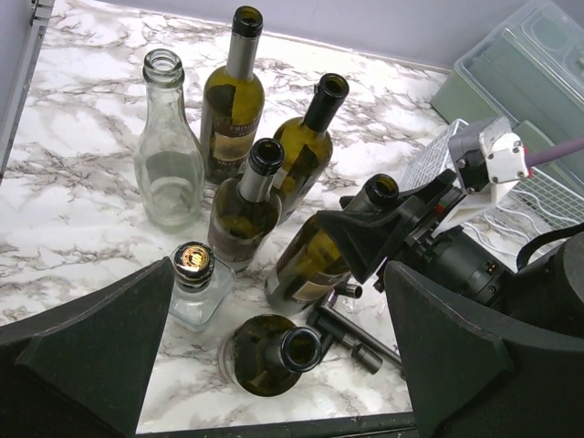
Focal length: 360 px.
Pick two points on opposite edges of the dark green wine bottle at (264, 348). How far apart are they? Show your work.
Real size ~ 7.2 cm
Edge pixels: (243, 324), (294, 383)
Size in pixels = sqrt((294 - 243)**2 + (383 - 324)**2) = 78 px
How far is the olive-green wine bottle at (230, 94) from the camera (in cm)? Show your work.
Real size ~ 7.2 cm
Edge pixels: (203, 92), (264, 97)
Size in pixels = sqrt((264 - 203)**2 + (97 - 92)**2) = 61 px
Depth = focal length * real size / size in pixels = 360 * 7.2 / 61 = 42.5 cm
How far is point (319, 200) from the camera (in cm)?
62.6
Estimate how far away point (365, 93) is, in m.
0.750
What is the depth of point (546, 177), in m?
0.653
